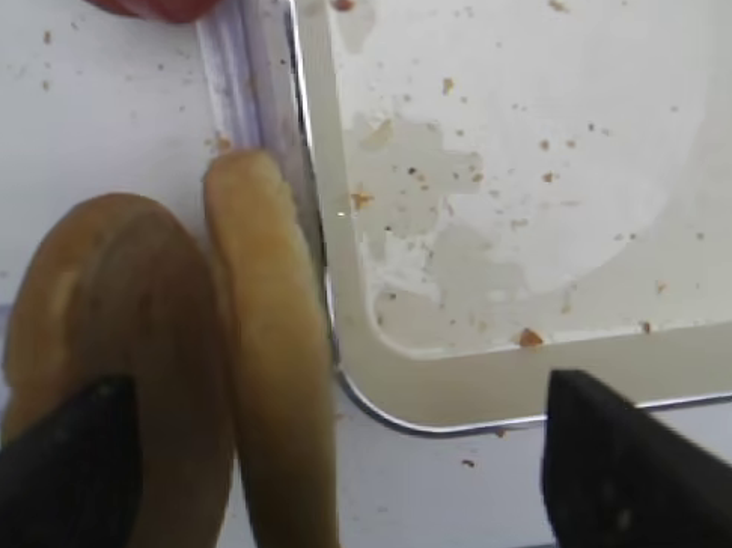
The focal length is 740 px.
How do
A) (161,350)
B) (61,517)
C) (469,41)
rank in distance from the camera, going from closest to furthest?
(61,517), (161,350), (469,41)

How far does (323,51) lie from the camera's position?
0.184m

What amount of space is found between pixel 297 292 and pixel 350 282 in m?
0.090

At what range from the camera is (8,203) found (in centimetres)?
19.0

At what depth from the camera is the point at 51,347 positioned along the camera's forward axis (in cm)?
11.6

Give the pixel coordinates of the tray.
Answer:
[577, 359]

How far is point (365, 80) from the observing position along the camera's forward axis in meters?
0.187

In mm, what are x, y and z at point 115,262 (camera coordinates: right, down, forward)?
(-44, -2, 129)

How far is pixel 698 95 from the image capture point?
0.641 ft

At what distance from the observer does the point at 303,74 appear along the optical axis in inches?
7.31

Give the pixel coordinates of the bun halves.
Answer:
(202,398)

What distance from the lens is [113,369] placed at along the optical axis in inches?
4.98

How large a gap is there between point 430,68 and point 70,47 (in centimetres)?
9.0

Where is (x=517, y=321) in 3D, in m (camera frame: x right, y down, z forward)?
(0.043, 0.013, 0.211)

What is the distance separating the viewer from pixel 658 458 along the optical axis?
0.089 m

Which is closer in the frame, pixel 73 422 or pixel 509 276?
pixel 73 422

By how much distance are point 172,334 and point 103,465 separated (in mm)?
44

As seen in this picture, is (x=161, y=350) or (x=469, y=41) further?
(x=469, y=41)
